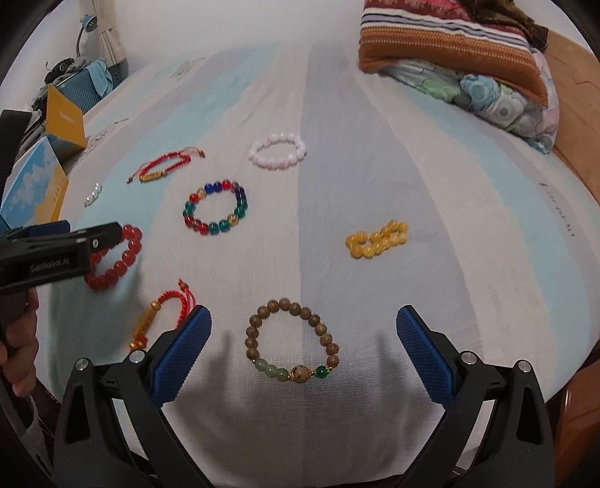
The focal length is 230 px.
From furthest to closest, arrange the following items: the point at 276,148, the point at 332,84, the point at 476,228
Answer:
the point at 332,84
the point at 276,148
the point at 476,228

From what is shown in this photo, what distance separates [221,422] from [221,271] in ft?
0.371

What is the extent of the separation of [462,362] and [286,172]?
0.755 ft

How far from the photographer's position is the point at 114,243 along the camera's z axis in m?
0.133

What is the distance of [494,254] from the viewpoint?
190 mm

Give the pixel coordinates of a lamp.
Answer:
[84, 22]

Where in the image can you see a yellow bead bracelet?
(377, 239)

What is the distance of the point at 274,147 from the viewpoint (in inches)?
10.61

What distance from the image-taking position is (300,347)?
0.143m

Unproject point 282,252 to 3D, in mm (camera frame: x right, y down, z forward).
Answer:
(-19, 6, 184)

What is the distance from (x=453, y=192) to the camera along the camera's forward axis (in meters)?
0.241

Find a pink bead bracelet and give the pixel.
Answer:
(278, 151)

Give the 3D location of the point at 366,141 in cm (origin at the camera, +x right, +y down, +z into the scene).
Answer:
(8.4, -14.4, 29.3)

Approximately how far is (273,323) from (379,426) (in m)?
0.104

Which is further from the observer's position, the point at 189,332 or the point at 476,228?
the point at 476,228

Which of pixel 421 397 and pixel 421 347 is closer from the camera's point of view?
pixel 421 347

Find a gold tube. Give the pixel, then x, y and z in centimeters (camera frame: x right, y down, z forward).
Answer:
(144, 322), at (-12.4, 5.9, 13.8)

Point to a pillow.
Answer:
[461, 56]

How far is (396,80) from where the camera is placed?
599mm

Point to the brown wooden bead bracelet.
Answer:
[291,345]

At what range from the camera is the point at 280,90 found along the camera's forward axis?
0.445 metres

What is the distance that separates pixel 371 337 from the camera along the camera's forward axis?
148mm

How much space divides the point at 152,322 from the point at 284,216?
146 millimetres
